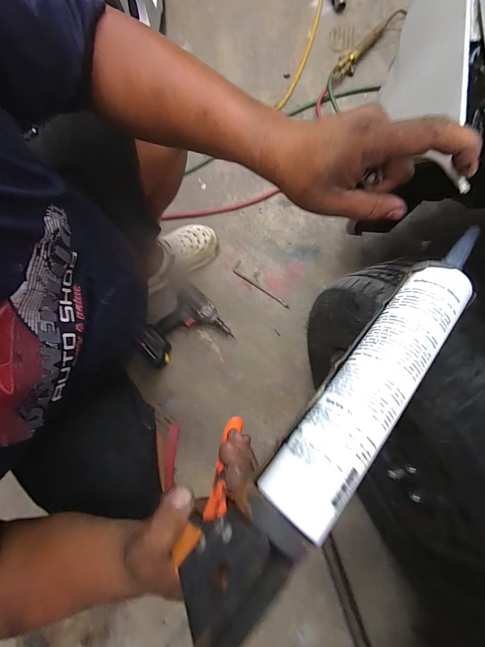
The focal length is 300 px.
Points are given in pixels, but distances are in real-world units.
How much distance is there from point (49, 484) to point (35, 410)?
21.0cm

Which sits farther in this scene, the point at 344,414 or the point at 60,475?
the point at 60,475

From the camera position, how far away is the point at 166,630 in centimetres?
72.8

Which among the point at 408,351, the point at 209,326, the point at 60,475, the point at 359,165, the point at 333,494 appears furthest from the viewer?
the point at 209,326

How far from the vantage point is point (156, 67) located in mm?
280

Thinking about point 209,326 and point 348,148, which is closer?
point 348,148

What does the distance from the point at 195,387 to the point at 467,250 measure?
0.698 m

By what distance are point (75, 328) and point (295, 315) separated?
63.3 cm

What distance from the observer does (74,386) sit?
0.487 m

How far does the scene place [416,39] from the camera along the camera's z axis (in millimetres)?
431

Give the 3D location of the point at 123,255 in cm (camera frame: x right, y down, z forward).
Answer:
(-18.0, -10.3, 46.0)

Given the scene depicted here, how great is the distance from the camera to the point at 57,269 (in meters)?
0.292

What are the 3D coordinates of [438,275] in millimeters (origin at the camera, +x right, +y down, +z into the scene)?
(153, -37, 237)

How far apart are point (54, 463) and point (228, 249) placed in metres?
0.669

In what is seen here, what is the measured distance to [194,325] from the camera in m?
0.867

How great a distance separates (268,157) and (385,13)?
1283mm

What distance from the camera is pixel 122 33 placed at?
0.281m

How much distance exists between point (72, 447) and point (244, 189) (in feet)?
2.689

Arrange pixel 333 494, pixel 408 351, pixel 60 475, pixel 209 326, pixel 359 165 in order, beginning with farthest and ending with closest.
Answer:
1. pixel 209 326
2. pixel 60 475
3. pixel 359 165
4. pixel 408 351
5. pixel 333 494

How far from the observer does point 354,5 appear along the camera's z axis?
1.055 metres

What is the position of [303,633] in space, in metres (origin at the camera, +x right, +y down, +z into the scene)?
(0.148, 0.744, 0.730)

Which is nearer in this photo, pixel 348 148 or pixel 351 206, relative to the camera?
pixel 348 148

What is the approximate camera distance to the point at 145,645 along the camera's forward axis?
724mm
